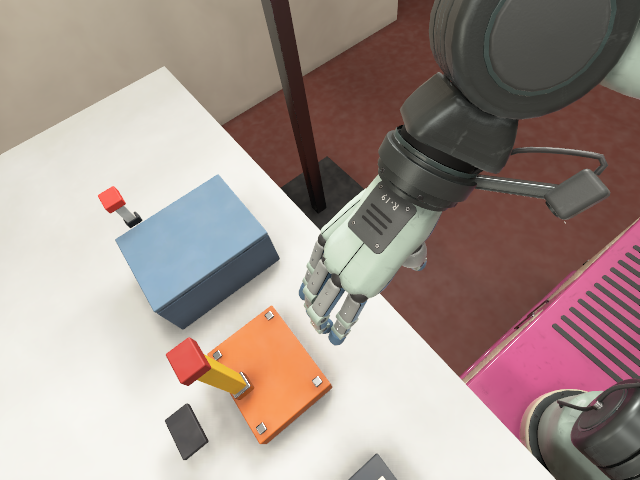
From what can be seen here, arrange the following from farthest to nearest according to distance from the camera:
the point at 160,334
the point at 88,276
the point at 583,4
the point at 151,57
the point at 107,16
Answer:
the point at 151,57 > the point at 107,16 > the point at 88,276 > the point at 160,334 > the point at 583,4

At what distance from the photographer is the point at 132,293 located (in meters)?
0.653

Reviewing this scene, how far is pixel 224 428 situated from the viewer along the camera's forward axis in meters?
0.526

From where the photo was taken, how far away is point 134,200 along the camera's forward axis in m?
0.760

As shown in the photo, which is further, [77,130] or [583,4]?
[77,130]

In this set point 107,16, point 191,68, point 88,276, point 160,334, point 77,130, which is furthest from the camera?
point 191,68

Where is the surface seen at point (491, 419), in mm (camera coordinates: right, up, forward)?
(231, -241, 492)

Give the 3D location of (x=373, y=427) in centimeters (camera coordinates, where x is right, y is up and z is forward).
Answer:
(7.4, -25.8, 50.4)

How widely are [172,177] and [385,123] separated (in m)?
1.427

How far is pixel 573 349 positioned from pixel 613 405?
11.05 inches

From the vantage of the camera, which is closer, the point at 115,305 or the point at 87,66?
the point at 115,305

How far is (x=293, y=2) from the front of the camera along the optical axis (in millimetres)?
1863

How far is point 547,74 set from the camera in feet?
0.544

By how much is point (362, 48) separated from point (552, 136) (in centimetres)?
121.7

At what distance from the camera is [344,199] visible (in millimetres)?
1676

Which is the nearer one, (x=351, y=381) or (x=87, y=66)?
(x=351, y=381)

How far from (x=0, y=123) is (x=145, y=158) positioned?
110.3cm

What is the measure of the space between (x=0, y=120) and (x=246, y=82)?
1096 millimetres

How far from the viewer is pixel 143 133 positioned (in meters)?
0.859

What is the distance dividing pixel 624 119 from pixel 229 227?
2084 millimetres

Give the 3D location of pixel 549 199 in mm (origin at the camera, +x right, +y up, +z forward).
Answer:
(128, 23, 204)

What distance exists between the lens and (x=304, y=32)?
6.628 feet

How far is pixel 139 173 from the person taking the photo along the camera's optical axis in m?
0.797
